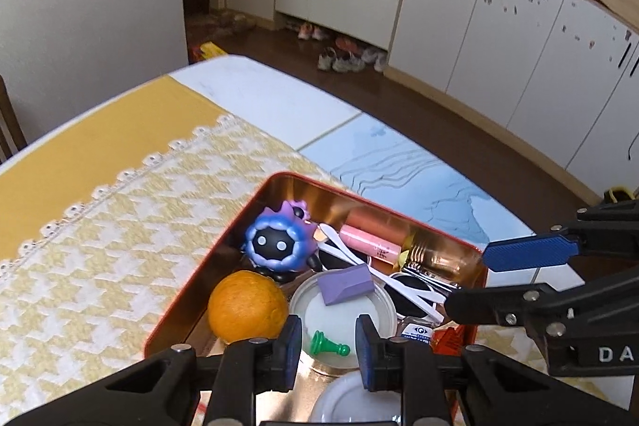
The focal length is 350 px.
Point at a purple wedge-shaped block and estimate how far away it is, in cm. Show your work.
Position in the image: (346, 286)
Endpoints: (320, 291), (371, 275)
Size in the image = √((371 - 320)² + (291 - 275)²) = 53 px
Physical size ≈ 3.8 cm
Distance = focal length · physical size / size in the image = 350 · 3.8 / 53 = 25.1 cm
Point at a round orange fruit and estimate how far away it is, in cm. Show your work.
Position in the image: (248, 307)
Endpoints: (206, 311), (287, 300)
Size in the image = √((287 - 206)² + (311 - 300)²) = 82 px
Physical size ≈ 5.3 cm
Distance = focal length · physical size / size in the image = 350 · 5.3 / 82 = 22.6 cm
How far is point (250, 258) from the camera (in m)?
0.249
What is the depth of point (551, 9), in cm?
112.2
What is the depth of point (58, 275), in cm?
25.6
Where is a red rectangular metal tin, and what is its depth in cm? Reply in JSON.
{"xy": [226, 246], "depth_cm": 24.1}
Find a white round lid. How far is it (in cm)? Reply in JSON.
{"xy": [346, 316], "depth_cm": 24.3}
